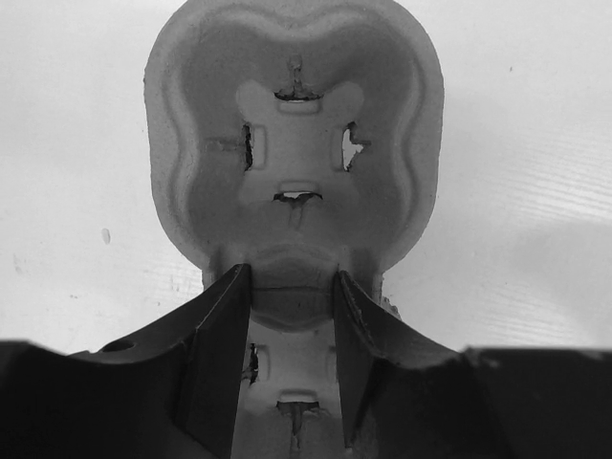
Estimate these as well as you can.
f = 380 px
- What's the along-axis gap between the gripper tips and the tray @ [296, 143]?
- 5.8cm
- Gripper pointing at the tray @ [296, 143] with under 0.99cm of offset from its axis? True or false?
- false
